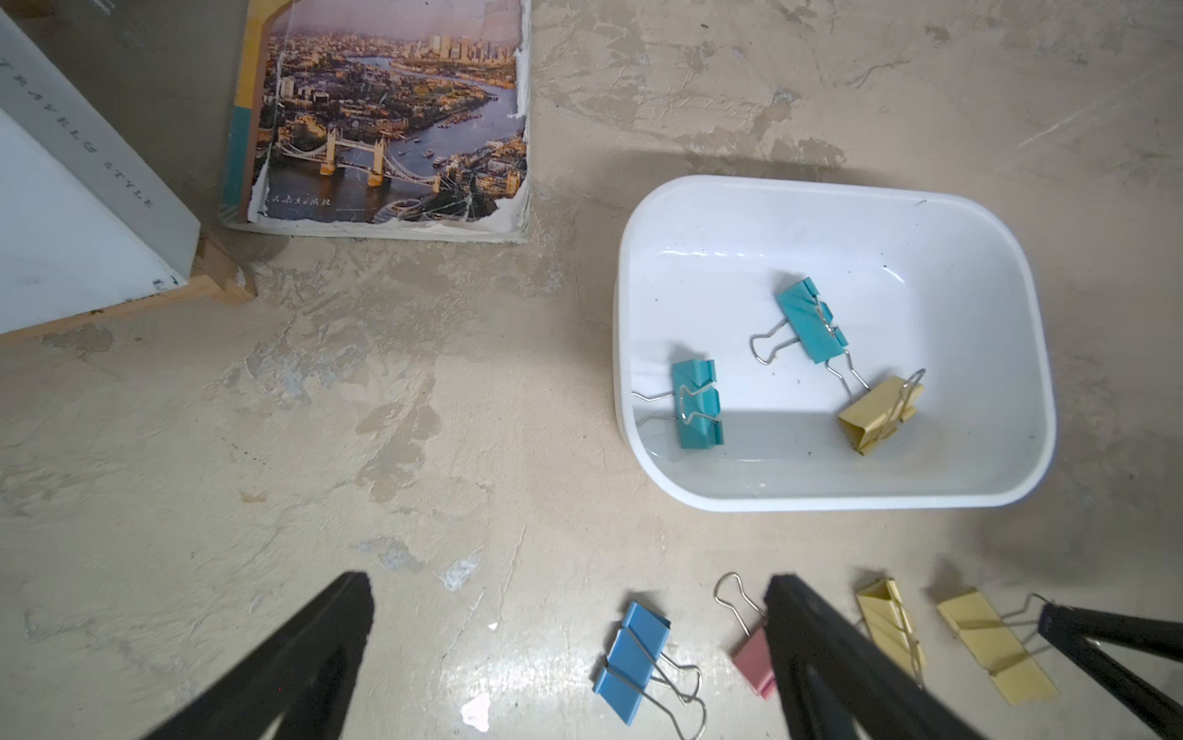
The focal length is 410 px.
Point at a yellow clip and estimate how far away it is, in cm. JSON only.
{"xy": [877, 414], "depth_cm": 26.1}
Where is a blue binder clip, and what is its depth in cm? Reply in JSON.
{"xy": [700, 427], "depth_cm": 24.7}
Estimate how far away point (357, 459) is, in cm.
24.0
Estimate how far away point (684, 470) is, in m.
0.253
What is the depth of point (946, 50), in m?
0.331
